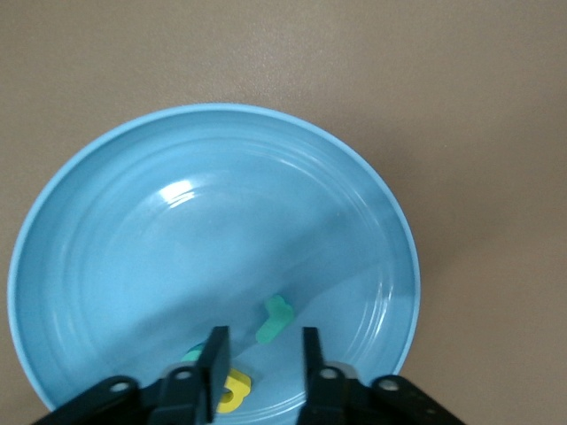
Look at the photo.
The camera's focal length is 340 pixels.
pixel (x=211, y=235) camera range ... 181 millimetres
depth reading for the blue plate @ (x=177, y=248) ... 180 millimetres
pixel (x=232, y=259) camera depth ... 185 millimetres
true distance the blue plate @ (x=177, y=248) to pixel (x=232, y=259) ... 29 millimetres
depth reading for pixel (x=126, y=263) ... 177 millimetres
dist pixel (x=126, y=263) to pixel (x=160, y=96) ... 86 millimetres
